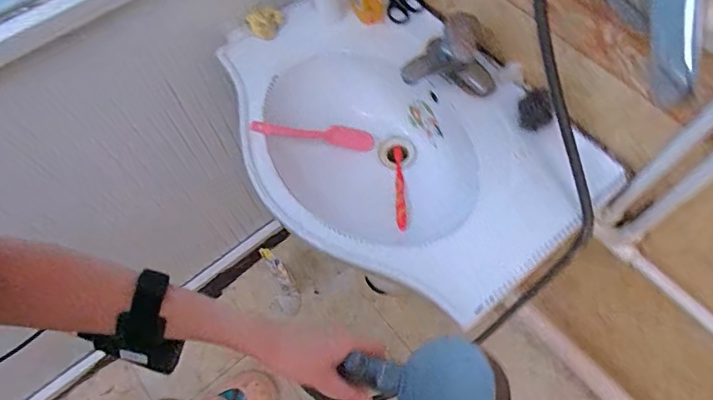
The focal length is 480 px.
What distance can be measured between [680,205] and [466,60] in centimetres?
34.4

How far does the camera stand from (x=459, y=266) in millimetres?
645

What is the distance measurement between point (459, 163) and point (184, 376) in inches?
36.15

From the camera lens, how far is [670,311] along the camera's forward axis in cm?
79.8

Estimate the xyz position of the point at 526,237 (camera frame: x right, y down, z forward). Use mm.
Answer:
(229, 49, 634)

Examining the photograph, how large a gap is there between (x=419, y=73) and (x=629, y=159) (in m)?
0.320

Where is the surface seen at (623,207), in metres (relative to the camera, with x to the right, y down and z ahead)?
(0.398, 0.010, 0.697)

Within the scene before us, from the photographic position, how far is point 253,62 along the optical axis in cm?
83.4

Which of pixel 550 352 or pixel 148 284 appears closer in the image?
pixel 148 284

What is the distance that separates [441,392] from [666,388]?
0.820 metres

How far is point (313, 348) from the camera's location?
1.369 meters

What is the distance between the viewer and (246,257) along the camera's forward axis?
1407 mm

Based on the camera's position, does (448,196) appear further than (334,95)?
No

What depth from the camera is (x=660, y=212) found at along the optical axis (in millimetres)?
636

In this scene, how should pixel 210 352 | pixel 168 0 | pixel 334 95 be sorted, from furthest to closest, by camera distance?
pixel 210 352
pixel 334 95
pixel 168 0

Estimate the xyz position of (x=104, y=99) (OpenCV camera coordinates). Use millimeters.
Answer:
(-386, -156, 743)

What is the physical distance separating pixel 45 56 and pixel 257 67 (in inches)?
12.28

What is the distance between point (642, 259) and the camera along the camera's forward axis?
0.718 m

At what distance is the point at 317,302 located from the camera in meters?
1.399

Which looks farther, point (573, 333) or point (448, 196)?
point (573, 333)

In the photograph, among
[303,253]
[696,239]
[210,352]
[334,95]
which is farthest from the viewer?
[303,253]

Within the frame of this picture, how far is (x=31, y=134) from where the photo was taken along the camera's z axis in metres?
0.719

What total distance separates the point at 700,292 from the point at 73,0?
3.120ft
